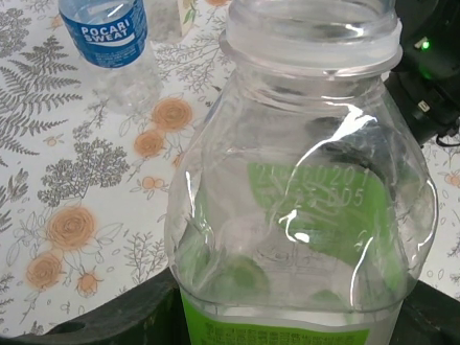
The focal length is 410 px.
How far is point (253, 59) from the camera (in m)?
0.08
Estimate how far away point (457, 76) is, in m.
0.26
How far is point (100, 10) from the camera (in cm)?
30.8
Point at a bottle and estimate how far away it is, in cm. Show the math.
Location: (101, 7)
Endpoints: (72, 36), (145, 20)
Span in the image = sqrt((145 - 72)^2 + (36 - 20)^2) = 75 px
Actual span ≈ 5.9 cm
Depth = focal length * actual span / span in the image = 410 * 5.9 / 75 = 32.3 cm
